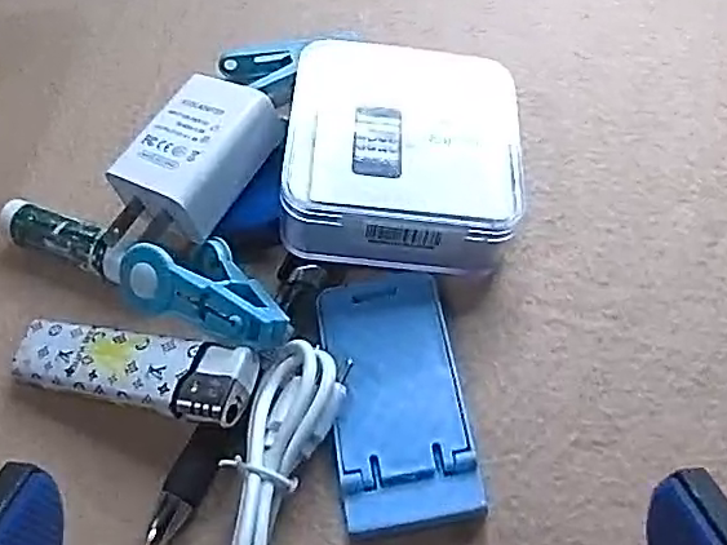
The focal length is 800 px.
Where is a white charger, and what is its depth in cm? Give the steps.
Pixel: (194, 146)
Opposite edges: (149, 215), (248, 86)
Span in the image = √((248 - 149)² + (215 - 86)²) = 163 px
Real span ≈ 5.1 cm
Distance from the camera = focal length × real span / span in the image = 800 × 5.1 / 163 = 25.0 cm
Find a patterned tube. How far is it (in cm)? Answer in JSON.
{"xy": [103, 359], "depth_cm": 22.2}
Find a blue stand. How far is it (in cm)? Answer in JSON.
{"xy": [400, 417], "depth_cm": 21.1}
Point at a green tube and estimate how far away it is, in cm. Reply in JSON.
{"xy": [52, 236], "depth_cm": 25.5}
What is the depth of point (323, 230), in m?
0.225
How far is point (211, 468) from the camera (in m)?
0.208
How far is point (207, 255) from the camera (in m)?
0.242
